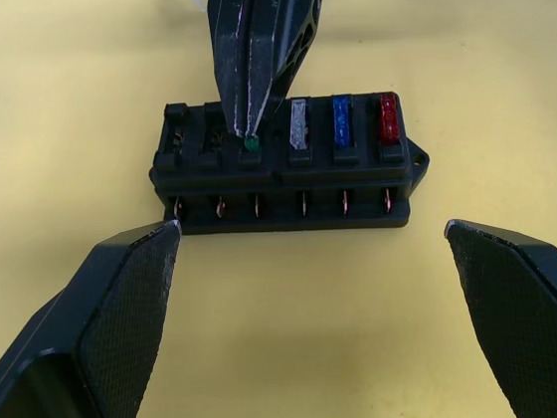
Query: Taking the surface at (103, 269) as the closer one, how much farther is the green fuse located at (250, 144), in centimetres? Round it. Number only.
Result: 6
Query: Please compare the surface at (385, 81) and the surface at (370, 235) and say which is nearer to the camera.
Result: surface at (370, 235)
Query: Taking 7.4 cm as the threshold, is the surface at (294, 208) beyond it from the camera?
Result: yes
Query: Assess if the surface at (207, 129) is at a larger distance from the camera than the surface at (493, 270).
Result: yes
Query: From this vantage point, how far off is the surface at (312, 285), in centimetres? Round it. Number only.
Result: 14
Query: Distance from the green fuse located at (250, 144) to the surface at (385, 81), in centimetres? Round it. Number only.
Result: 9
